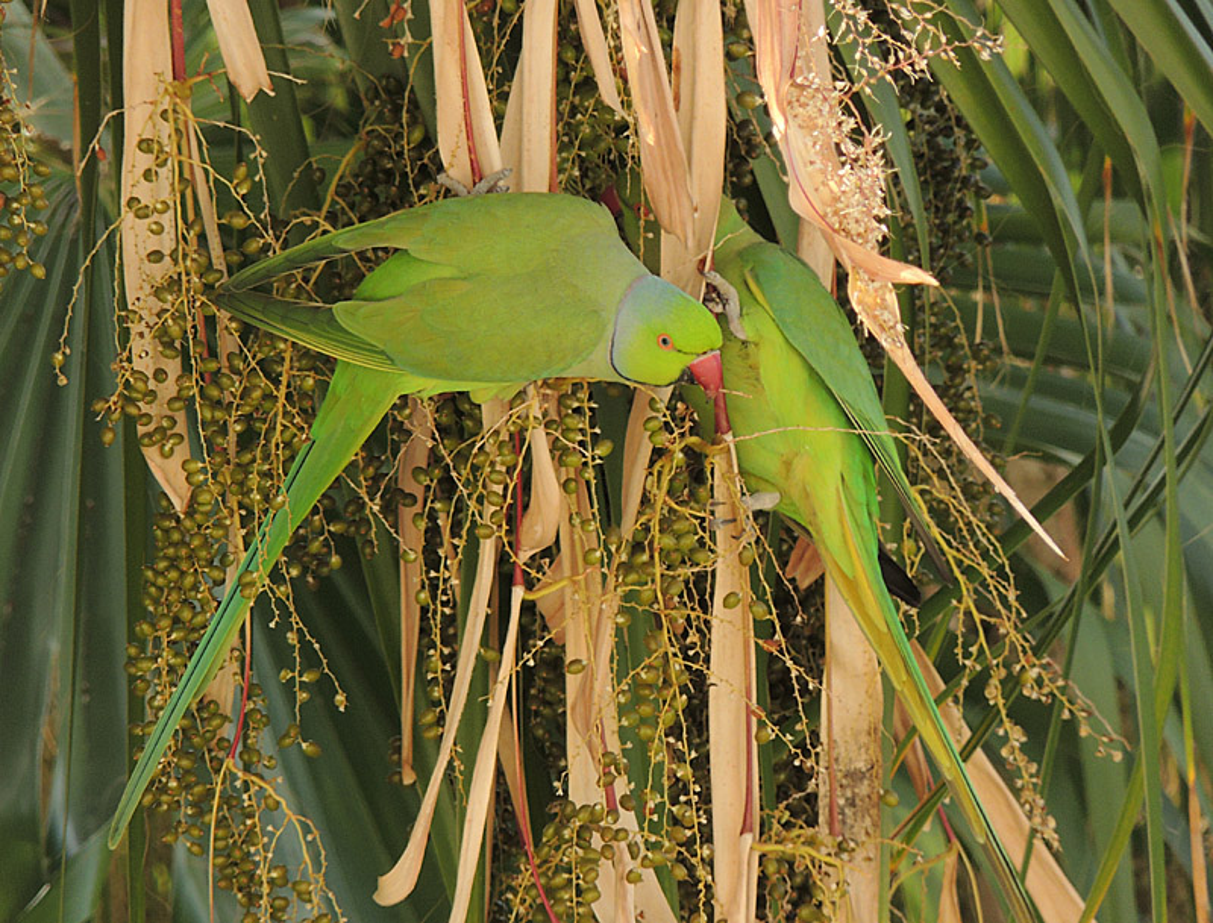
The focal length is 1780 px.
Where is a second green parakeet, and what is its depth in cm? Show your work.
Pixel: (446, 340)
Opposite edges: (109, 831), (610, 217)
Size in the image = √((610 - 109)² + (831 - 217)²) = 792 px
Physical size ≈ 34.0 cm
Depth = focal length · physical size / size in the image = 1780 · 34.0 / 792 = 76.4 cm
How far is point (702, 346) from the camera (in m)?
0.78
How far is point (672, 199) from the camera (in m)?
0.77
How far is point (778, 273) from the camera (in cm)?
81.6
